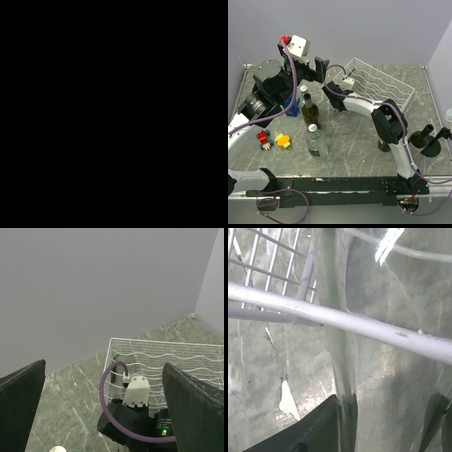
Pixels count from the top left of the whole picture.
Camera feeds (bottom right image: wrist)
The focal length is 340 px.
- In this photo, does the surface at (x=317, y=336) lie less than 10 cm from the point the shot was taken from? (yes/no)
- No.
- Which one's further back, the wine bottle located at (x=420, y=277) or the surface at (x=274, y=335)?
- That would be the surface at (x=274, y=335).
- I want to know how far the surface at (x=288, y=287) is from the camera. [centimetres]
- It's 20.3 cm away.
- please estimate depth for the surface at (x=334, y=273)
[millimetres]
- Close to 181 mm.
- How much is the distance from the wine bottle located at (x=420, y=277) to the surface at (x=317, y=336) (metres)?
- 0.066 m or so.
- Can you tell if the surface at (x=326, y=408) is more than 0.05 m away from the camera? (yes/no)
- Yes.
